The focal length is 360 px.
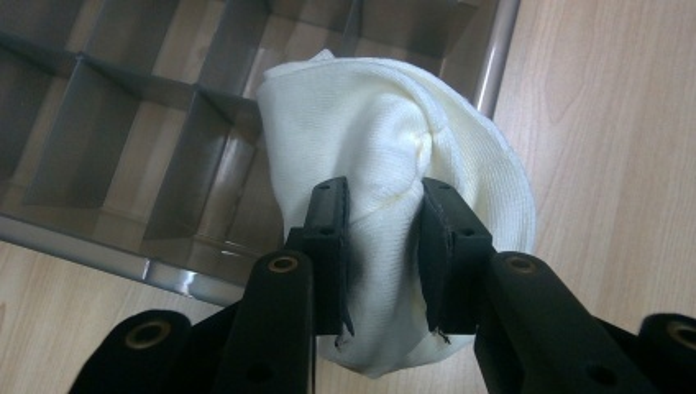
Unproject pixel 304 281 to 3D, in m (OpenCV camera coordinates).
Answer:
(-0.008, 0.016, 0.067)

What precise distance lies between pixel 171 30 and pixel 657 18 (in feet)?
0.992

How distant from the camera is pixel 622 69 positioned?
0.216 metres

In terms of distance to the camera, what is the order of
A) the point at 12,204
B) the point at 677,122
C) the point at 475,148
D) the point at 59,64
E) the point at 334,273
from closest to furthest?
the point at 334,273 → the point at 475,148 → the point at 12,204 → the point at 59,64 → the point at 677,122

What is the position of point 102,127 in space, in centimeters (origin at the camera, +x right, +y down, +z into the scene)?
(-13.5, -3.9, 19.5)

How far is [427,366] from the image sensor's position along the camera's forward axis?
195 mm

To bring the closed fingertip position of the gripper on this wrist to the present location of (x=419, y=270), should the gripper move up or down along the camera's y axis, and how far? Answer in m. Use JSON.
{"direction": "down", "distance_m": 0.018}

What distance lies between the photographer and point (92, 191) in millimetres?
199

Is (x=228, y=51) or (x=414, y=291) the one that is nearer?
(x=414, y=291)

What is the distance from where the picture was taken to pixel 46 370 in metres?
0.198

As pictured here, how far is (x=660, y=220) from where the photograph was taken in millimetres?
205

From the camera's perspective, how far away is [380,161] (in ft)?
0.314

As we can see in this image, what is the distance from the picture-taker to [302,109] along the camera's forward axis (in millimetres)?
122

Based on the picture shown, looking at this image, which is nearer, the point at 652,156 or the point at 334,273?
the point at 334,273

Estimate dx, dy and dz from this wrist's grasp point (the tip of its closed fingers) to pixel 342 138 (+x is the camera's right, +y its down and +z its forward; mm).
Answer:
(-12, -21, 2)

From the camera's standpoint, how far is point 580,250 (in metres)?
0.203

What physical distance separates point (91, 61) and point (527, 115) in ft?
0.774

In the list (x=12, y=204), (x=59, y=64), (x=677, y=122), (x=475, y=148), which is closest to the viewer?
(x=475, y=148)

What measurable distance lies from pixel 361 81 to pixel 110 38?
0.511 feet

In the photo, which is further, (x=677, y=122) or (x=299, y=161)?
(x=677, y=122)

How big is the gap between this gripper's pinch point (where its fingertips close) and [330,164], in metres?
0.021

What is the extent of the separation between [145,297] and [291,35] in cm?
17.8

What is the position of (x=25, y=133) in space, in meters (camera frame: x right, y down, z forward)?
(-0.194, -0.038, 0.213)

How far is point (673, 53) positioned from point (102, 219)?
0.341 m

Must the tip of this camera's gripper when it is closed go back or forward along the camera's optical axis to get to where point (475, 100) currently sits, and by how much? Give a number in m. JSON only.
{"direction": "forward", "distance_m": 0.023}

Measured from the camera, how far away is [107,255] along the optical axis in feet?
0.412

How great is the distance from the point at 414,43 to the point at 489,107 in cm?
9.8
